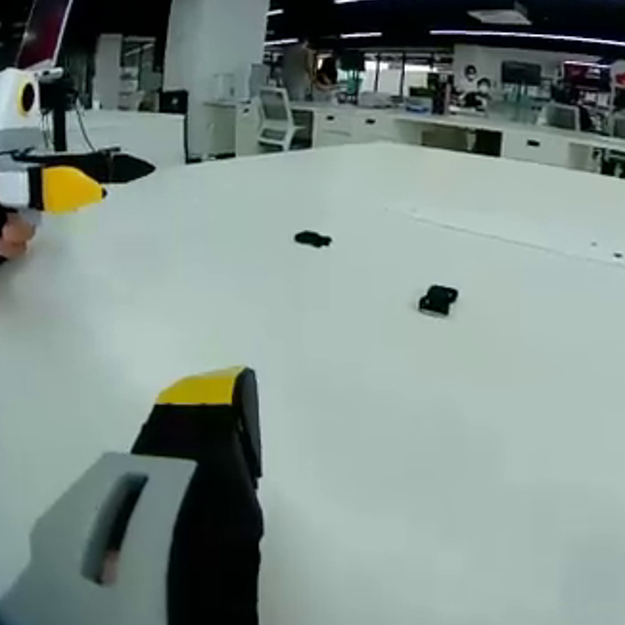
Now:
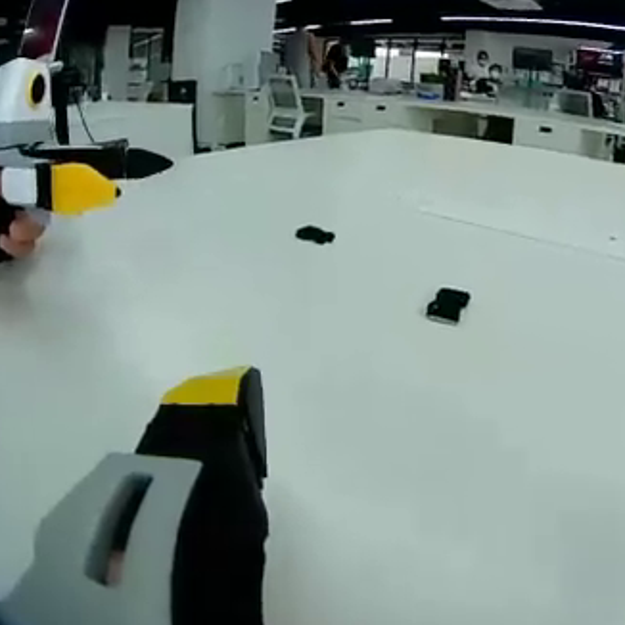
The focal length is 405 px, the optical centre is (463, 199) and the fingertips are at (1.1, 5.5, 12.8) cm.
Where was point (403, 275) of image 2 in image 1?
[394, 277]
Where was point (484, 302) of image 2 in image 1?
[474, 302]
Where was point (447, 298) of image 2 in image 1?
[437, 293]
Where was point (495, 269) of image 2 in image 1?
[485, 272]
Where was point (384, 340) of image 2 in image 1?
[376, 343]
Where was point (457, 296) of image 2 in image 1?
[446, 292]
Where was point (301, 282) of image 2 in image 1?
[292, 287]
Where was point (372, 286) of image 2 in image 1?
[368, 286]
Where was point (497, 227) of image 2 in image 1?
[487, 234]
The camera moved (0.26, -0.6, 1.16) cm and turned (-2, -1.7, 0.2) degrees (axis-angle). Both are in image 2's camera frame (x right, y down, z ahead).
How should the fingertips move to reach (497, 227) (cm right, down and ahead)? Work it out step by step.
Match in image 1: (487, 234)
Lens distortion: small
With the camera's turn undone = (487, 234) rotated by (2, 1.7, -0.2) degrees = (499, 220)
Disparity in y = 220 - 227 = -7 px, too small to triangulate
Depth ≈ 39.0 cm
Right of the camera = (x - centre x) * depth / focal length = (497 - 463) * 39.0 / 405 = 3.3 cm
Down from the camera = (y - centre y) * depth / focal length = (227 - 199) * 39.0 / 405 = 2.7 cm
Offset = (right, down, depth) - fingertips = (3.3, 2.7, 39.0) - (1.1, 5.5, 12.8) = (2.2, -2.8, 26.2) cm
Would the fingertips close on that exact spot? no
